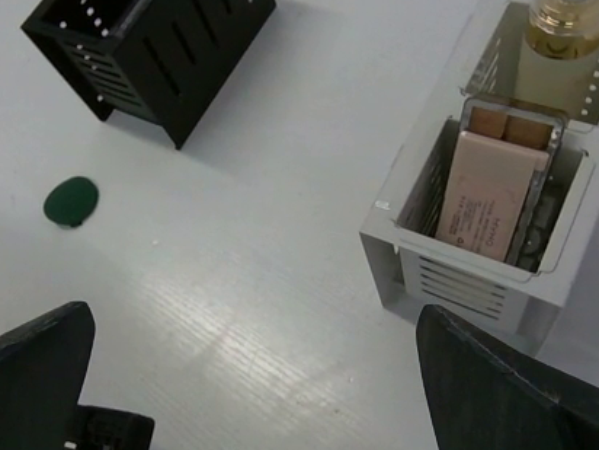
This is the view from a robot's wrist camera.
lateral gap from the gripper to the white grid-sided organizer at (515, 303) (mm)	134 to the right
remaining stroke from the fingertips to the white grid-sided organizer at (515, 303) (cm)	9.1
